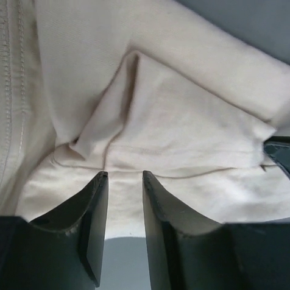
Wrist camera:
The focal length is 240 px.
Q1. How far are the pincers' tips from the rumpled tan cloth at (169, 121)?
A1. about 5.0 centimeters

